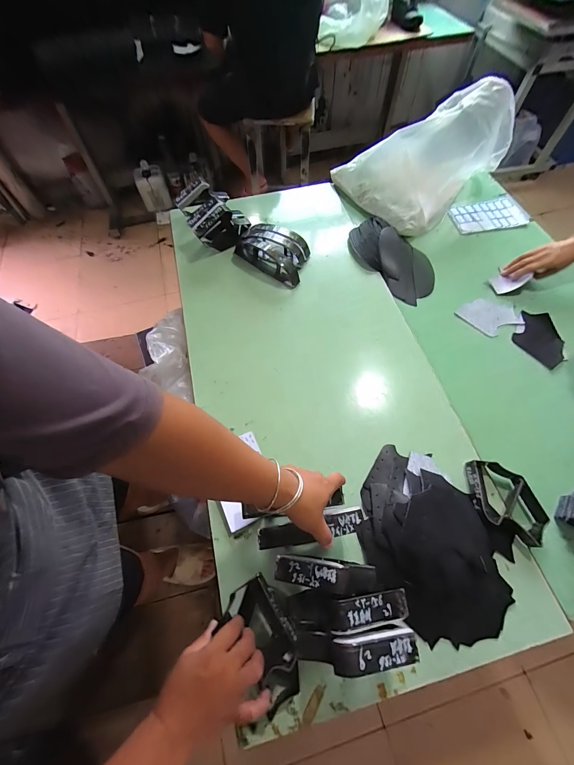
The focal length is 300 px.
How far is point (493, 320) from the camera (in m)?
0.73
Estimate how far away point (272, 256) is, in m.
0.78
